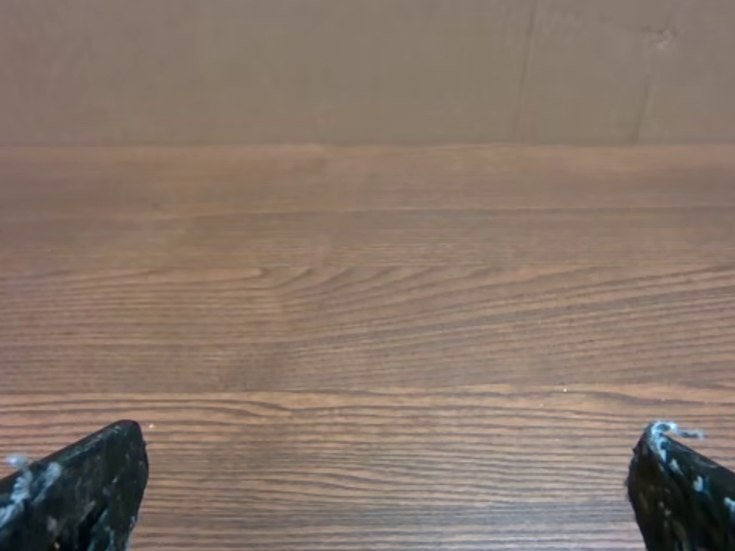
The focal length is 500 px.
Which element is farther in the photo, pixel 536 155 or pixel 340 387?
pixel 536 155

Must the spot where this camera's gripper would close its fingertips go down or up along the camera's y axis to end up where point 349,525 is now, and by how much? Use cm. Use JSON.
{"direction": "down", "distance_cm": 7.9}

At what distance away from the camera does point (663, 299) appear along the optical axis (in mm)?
343

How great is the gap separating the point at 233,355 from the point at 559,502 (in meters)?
0.201

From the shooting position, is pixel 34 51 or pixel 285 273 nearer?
pixel 285 273

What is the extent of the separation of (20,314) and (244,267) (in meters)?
0.151

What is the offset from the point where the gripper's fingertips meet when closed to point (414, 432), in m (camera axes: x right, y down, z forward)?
(0.020, 0.049, 0.167)

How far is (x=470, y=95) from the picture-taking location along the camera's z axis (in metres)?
0.558

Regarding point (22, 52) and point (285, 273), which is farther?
point (22, 52)

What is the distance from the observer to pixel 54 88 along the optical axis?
0.569 metres

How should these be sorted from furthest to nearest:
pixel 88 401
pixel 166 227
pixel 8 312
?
1. pixel 166 227
2. pixel 8 312
3. pixel 88 401

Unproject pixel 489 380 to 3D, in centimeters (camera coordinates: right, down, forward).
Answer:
(7.2, 6.2, 28.9)

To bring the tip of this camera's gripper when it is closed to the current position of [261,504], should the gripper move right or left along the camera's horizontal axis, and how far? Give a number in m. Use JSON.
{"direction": "left", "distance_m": 0.054}

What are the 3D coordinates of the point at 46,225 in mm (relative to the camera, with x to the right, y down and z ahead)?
(-282, -44, 452)

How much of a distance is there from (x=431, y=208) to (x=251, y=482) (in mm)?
293

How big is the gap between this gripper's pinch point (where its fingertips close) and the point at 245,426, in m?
0.194

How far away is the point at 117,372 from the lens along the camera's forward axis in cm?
30.4

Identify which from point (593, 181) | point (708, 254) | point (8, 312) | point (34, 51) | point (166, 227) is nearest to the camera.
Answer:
point (8, 312)

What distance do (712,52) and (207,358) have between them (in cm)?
60.1

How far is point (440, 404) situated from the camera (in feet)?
0.908

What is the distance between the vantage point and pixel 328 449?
0.840 ft

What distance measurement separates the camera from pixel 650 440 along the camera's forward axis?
8.8 centimetres

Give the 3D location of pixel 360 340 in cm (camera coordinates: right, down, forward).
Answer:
(-0.4, 4.2, 32.1)

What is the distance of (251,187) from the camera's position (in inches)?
19.78

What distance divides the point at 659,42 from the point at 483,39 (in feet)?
0.635

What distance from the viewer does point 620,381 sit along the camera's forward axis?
28.4 cm

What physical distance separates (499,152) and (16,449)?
502mm
